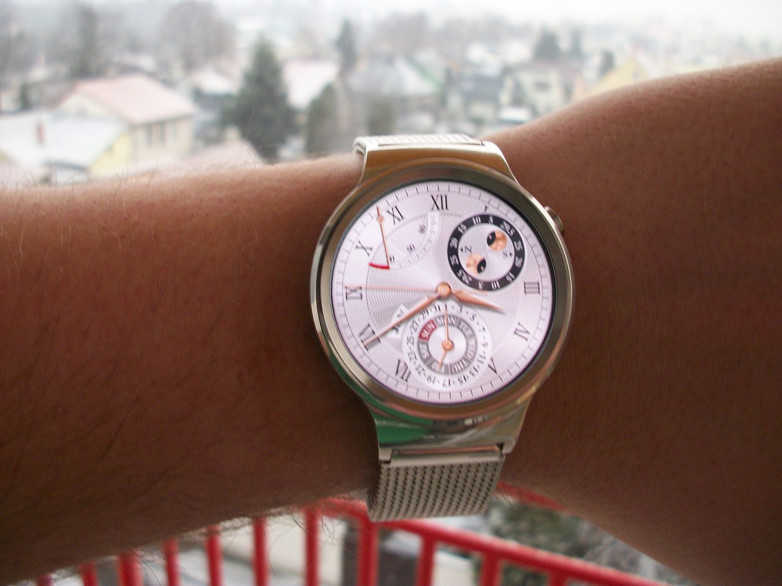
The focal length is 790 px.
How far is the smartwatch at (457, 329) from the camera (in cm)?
15.0
